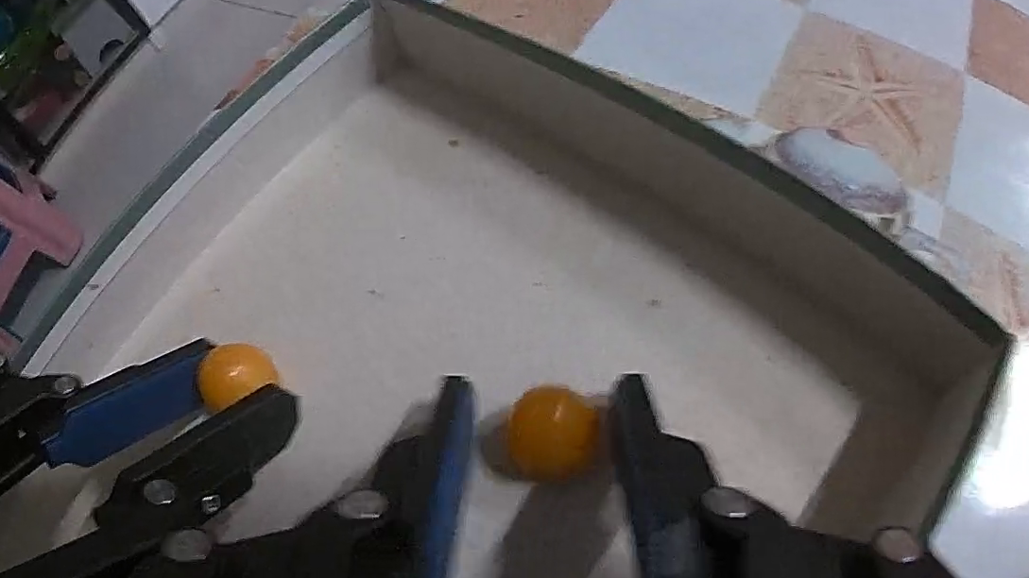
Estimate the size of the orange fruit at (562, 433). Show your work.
True size ≈ 1.8 cm
Endpoints: (506, 433), (598, 433)
Apparent size = 598 - 506 = 92 px
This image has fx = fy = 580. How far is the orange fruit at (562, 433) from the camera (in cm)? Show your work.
Depth = focal length · true size / apparent size = 580 · 1.8 / 92 = 11.3 cm
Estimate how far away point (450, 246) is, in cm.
16.0
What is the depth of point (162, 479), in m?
0.093
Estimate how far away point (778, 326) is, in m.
0.133
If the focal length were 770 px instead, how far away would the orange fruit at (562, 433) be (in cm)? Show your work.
Depth = focal length · true size / apparent size = 770 · 1.8 / 92 = 15.1 cm
